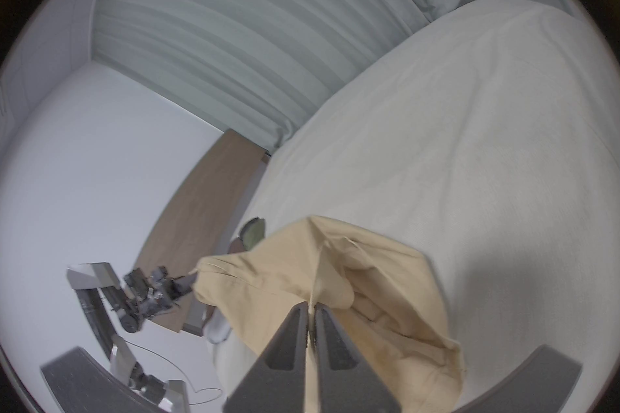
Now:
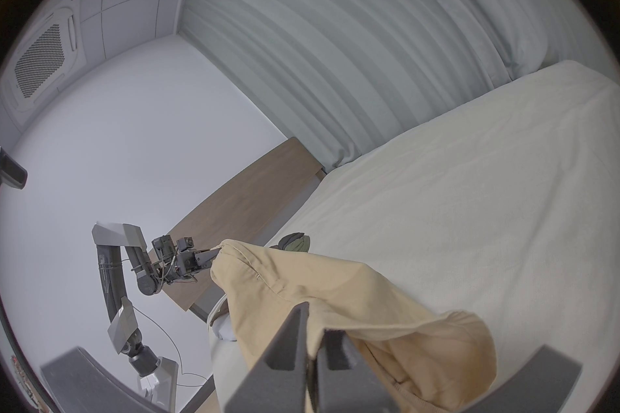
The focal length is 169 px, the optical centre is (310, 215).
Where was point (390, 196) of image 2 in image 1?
[324, 155]
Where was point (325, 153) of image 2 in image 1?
[264, 136]
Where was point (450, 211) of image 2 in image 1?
[375, 149]
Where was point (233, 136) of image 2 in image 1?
[168, 146]
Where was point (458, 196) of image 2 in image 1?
[381, 133]
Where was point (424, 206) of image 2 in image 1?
[352, 153]
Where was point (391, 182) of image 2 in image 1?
[324, 143]
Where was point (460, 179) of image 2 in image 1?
[381, 118]
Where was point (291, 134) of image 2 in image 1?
[226, 127]
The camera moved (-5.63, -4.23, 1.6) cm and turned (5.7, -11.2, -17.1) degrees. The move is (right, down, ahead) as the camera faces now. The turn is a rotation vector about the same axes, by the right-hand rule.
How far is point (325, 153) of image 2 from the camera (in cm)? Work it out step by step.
Match in image 1: (264, 136)
Lens distortion: too large to triangulate
Estimated depth ≈ 136.9 cm
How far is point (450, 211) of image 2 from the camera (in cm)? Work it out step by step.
Match in image 1: (375, 149)
Lens distortion: too large to triangulate
Estimated depth ≈ 26.8 cm
